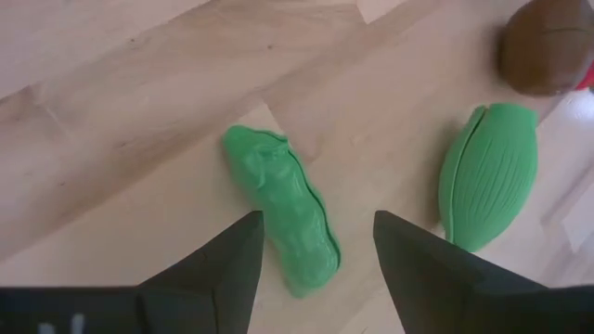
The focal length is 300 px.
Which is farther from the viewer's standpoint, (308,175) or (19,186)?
(308,175)

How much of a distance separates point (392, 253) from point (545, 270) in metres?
0.263

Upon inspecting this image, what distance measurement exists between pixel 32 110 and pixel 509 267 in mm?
318

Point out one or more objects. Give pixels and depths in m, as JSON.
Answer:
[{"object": "bumpy green pod", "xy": [282, 215], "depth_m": 0.136}]

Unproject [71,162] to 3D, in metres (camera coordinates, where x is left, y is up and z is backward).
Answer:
(0.089, 0.003, -0.121)

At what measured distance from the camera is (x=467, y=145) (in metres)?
0.177

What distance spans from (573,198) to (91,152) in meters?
0.373

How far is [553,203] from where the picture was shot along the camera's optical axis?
0.858 ft

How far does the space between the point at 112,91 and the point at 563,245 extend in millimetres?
367

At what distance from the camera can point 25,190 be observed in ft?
0.378

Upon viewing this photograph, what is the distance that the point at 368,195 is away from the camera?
0.180 metres

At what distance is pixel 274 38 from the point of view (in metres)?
0.152

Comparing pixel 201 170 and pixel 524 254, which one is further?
pixel 524 254

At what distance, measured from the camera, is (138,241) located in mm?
132

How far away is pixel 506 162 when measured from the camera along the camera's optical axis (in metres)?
0.169

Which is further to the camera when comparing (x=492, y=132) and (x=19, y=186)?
(x=492, y=132)

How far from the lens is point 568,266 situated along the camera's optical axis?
0.905ft

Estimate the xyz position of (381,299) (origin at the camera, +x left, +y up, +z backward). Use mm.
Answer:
(-56, -82, -188)
